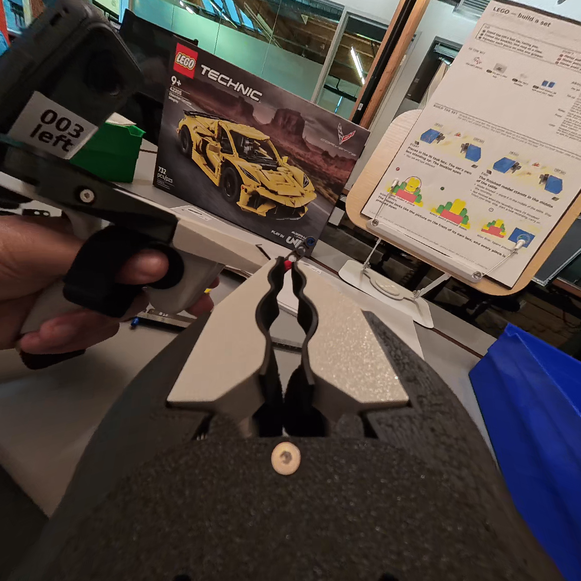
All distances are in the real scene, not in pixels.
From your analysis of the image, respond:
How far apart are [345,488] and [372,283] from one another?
1.808 feet

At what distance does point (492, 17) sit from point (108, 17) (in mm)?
6908

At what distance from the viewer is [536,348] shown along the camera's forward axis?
1.190ft

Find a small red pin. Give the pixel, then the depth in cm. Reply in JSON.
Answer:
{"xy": [287, 266], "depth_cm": 13.9}

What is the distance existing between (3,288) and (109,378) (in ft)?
0.30

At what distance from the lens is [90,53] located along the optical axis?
0.13m

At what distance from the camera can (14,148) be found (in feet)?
0.35

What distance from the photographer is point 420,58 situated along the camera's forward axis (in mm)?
2925

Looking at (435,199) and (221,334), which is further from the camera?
(435,199)

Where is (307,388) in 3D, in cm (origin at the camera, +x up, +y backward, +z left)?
(-3.0, -7.4, -0.5)

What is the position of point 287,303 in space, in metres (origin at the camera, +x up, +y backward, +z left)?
(-0.020, -0.360, 0.004)

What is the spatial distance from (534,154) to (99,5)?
738.8 centimetres

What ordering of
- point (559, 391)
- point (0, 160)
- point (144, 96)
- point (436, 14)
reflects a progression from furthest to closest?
1. point (436, 14)
2. point (144, 96)
3. point (559, 391)
4. point (0, 160)

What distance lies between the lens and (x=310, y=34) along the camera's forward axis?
3.51m

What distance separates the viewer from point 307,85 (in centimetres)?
360.2

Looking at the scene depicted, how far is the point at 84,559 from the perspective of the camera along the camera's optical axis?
38 mm

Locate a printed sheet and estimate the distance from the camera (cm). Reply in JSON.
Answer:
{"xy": [487, 163], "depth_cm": 42.4}

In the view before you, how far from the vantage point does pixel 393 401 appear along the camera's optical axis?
0.06 m

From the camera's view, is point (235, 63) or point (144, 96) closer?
point (144, 96)
